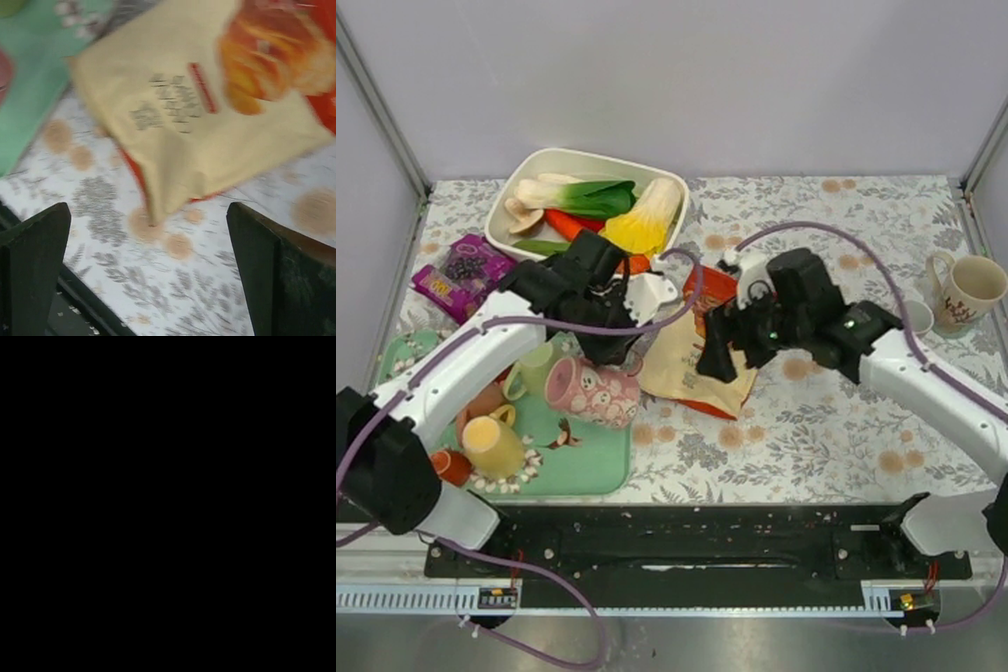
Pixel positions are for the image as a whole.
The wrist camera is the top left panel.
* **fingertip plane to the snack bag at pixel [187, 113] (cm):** 14.6
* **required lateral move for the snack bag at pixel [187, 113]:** right
